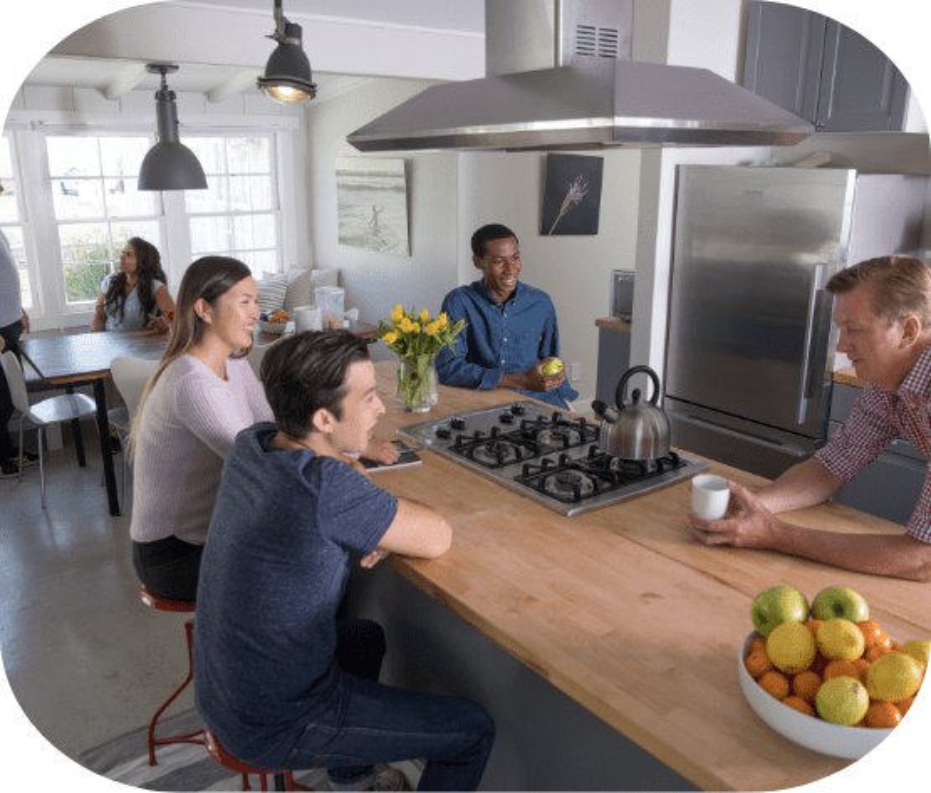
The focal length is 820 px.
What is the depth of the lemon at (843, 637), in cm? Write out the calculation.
Endpoints: (815, 639), (864, 639)
True size ~ 7.4 cm
Size in pixels = 864 - 815 = 49 px
Depth = focal length * true size / size in pixels = 820 * 7.4 / 49 = 123.8 cm
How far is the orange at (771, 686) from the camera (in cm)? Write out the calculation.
Endpoints: (764, 673), (787, 695)
True size ~ 4.9 cm
Size in pixels = sqrt((787 - 764)**2 + (695 - 673)**2) = 32 px
Depth = focal length * true size / size in pixels = 820 * 4.9 / 32 = 125.6 cm
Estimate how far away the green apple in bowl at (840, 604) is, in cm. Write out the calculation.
Endpoints: (811, 603), (869, 610)
True size ~ 9.5 cm
Size in pixels = sqrt((869 - 811)**2 + (610 - 603)**2) = 58 px
Depth = focal length * true size / size in pixels = 820 * 9.5 / 58 = 134.3 cm
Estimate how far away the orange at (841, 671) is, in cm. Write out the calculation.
Endpoints: (823, 670), (864, 670)
True size ~ 6.1 cm
Size in pixels = 864 - 823 = 41 px
Depth = focal length * true size / size in pixels = 820 * 6.1 / 41 = 122.0 cm
